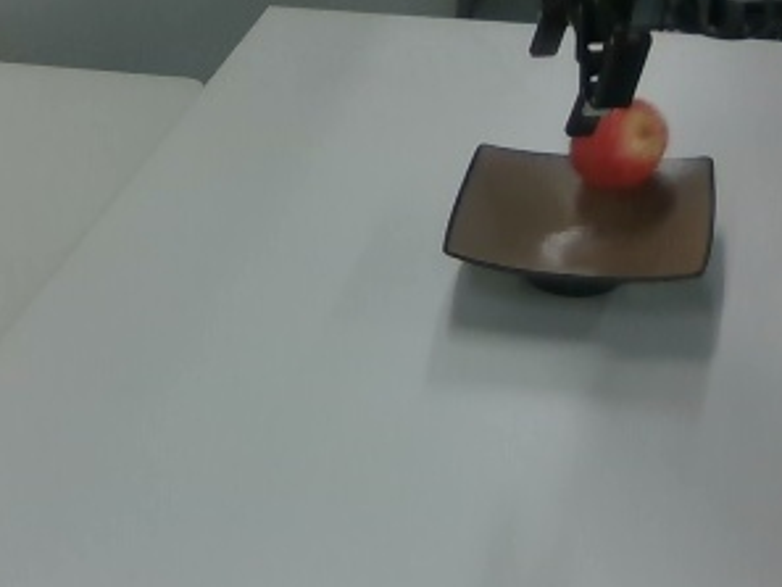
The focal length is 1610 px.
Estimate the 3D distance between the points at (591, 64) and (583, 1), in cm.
4.6
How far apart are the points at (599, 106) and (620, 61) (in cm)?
3.7
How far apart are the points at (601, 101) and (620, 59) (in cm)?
3.5
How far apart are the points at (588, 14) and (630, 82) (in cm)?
6.0
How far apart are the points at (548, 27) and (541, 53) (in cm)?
2.5
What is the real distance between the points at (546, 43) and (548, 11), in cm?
3.1
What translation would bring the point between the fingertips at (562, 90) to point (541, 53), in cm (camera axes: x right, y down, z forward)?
-1.1, -3.4, 2.4
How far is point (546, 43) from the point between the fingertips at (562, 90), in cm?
4.4
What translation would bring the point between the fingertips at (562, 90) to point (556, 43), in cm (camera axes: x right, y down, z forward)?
0.0, -4.1, 1.8
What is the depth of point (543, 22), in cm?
123.5
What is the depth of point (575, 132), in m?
1.201
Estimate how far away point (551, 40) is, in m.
1.252
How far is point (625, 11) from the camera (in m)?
1.133
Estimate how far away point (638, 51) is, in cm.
112.3
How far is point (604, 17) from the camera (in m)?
1.135
